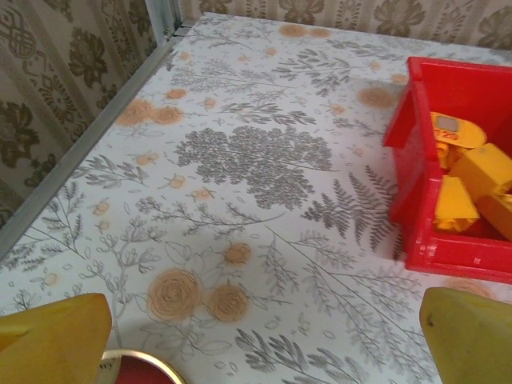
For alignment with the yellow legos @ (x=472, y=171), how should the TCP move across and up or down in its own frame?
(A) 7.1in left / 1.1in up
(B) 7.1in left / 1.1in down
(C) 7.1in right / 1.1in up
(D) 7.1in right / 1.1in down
D
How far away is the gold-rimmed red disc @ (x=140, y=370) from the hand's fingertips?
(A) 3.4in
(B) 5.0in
B
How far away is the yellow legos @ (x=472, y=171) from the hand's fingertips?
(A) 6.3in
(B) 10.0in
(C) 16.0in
B
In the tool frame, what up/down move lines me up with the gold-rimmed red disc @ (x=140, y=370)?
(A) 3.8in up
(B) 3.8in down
B
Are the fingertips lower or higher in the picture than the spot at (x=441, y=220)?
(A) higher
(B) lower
B
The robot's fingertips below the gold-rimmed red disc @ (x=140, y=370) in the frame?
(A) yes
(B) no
B
